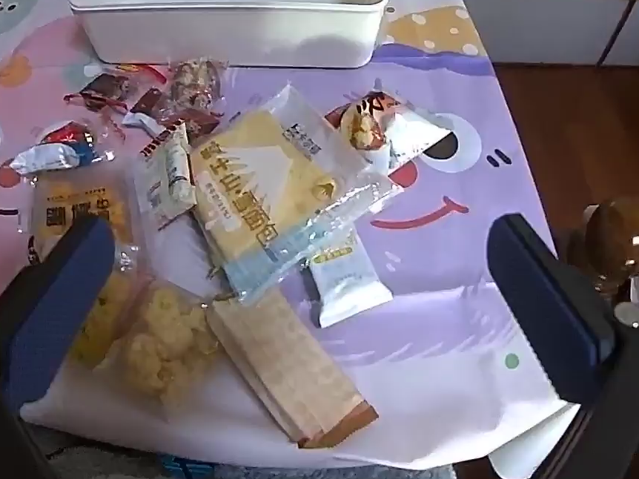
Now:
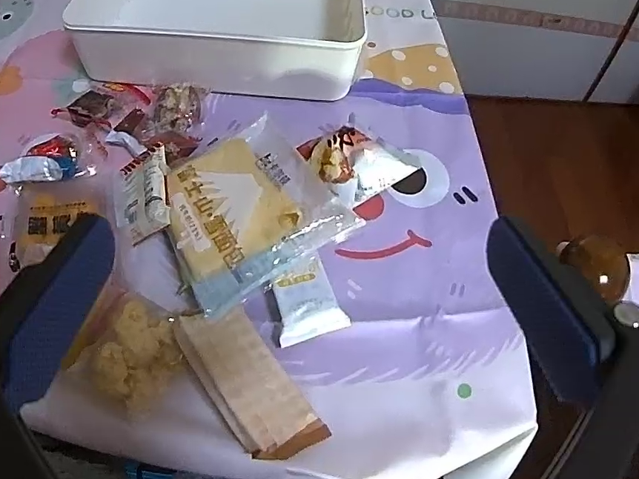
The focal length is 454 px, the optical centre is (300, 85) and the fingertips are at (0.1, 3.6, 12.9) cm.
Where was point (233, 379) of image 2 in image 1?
[272, 364]
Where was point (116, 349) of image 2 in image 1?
[147, 341]
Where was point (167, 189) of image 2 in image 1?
[191, 168]
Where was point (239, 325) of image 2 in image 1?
[275, 306]
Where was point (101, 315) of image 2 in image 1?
[129, 306]
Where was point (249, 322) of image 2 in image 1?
[286, 303]
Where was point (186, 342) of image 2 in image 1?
[221, 328]
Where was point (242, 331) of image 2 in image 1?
[279, 313]
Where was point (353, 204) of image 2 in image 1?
[388, 171]
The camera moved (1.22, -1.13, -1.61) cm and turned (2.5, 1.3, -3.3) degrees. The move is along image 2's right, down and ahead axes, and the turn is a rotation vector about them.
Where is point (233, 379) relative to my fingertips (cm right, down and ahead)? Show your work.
In image 1: (272, 364)
Lens distortion: too large to triangulate
Estimated depth: about 25.7 cm
Right of the camera: about -4.6 cm
Down from the camera: about 19.8 cm
From the fingertips = (right, down, depth) - fingertips = (-4.6, 19.8, 25.7) - (0.1, 3.6, 12.9) = (-4.7, 16.2, 12.8) cm
Between the fingers? no
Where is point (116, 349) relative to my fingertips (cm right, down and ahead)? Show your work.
In image 1: (147, 341)
Lens distortion: too large to triangulate
Estimated depth: about 25.5 cm
Right of the camera: about -12.7 cm
Down from the camera: about 18.1 cm
From the fingertips = (right, down, depth) - fingertips = (-12.7, 18.1, 25.5) - (0.1, 3.6, 12.9) = (-12.8, 14.5, 12.6) cm
Between the fingers? no
